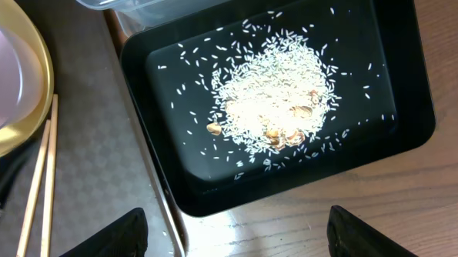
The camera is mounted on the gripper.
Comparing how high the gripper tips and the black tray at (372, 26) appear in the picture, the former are lower.
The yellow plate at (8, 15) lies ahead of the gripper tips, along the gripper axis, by 18.8 centimetres.
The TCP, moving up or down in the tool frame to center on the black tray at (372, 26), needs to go 6.9 centimetres up.
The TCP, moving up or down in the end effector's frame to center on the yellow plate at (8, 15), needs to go 7.8 centimetres up.
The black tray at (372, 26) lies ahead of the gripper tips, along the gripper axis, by 21.9 centimetres.
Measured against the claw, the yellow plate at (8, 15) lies left.
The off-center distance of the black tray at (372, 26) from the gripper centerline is 14.8 centimetres to the right.
